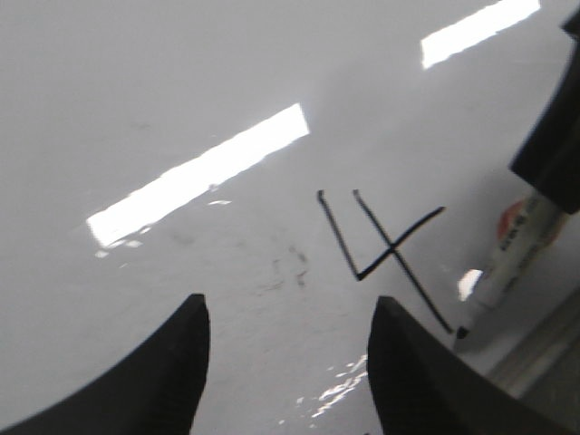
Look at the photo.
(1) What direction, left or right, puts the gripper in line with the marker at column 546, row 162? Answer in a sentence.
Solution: In the photo, the marker at column 546, row 162 is found to the right of the gripper.
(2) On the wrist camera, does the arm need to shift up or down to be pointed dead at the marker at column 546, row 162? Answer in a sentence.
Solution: Seen from the hand camera, aiming at the marker at column 546, row 162 calls for a shift up.
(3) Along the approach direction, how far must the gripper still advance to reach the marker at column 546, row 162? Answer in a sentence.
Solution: The approach depth from the fingertips to the marker at column 546, row 162 is about 8.5 centimeters.
